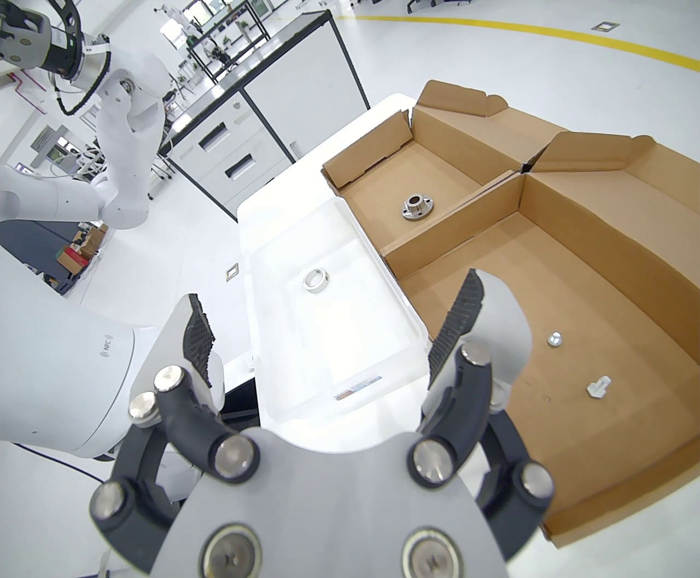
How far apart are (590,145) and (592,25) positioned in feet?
7.596

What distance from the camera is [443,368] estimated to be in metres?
0.079

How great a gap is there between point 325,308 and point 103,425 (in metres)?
0.367

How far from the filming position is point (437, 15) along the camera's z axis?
2.635 meters

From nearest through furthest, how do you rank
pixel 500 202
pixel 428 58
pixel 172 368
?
1. pixel 172 368
2. pixel 500 202
3. pixel 428 58

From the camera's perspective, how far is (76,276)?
3971 millimetres

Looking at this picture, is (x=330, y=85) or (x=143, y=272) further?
(x=143, y=272)

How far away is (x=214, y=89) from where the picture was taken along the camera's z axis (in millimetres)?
993

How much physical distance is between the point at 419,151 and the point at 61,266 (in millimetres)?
4721

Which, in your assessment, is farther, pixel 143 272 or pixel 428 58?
pixel 143 272

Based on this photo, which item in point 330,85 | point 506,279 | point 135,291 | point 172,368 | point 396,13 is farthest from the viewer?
point 396,13

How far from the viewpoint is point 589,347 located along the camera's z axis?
0.254 m

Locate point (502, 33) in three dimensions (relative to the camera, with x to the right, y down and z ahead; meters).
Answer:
(1.313, -1.938, 1.890)

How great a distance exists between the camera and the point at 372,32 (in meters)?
3.250

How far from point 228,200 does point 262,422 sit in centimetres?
96.4

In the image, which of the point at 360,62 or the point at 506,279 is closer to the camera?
the point at 506,279

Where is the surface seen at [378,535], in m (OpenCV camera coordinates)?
(0.008, 0.047, 0.046)

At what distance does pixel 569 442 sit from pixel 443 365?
264 mm

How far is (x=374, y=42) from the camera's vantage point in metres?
2.998

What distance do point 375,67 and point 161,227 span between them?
3.086 meters

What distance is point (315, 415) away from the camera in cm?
31.5

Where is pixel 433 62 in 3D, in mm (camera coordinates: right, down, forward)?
(824, -1843, 2132)

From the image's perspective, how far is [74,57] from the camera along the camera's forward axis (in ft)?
1.008
